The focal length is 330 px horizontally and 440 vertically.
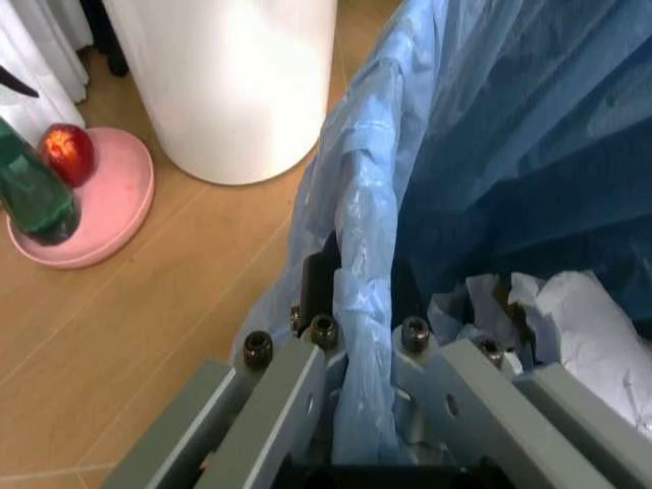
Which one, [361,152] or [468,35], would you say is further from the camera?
[468,35]

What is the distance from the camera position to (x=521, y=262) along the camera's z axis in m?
0.235

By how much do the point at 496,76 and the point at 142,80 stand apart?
1.630ft

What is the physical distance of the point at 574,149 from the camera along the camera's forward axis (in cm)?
18.5

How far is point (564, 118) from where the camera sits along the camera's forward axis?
17.9 cm

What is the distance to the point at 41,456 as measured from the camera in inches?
15.79

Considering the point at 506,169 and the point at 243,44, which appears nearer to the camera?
the point at 506,169

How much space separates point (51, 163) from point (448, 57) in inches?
23.05

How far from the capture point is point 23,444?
0.404 m

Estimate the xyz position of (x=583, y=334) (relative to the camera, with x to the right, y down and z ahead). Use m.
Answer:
(0.120, 0.031, 0.151)

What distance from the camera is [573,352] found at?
14.8 cm

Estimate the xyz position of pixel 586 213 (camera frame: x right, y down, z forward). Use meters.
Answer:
(0.163, -0.015, 0.201)

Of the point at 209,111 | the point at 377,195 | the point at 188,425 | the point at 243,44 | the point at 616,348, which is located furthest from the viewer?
the point at 209,111

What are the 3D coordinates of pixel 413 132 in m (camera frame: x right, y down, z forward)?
(0.040, -0.037, 0.144)

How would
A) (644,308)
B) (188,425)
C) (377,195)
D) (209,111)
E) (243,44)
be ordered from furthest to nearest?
1. (209,111)
2. (243,44)
3. (644,308)
4. (377,195)
5. (188,425)

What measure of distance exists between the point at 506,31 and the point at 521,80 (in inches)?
0.93

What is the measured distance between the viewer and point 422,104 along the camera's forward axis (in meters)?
0.139

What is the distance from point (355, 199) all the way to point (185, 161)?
0.534 meters

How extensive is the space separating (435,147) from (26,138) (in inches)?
23.27

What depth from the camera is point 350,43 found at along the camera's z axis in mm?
770

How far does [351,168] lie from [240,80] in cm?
39.6

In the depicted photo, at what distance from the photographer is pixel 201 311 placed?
488mm
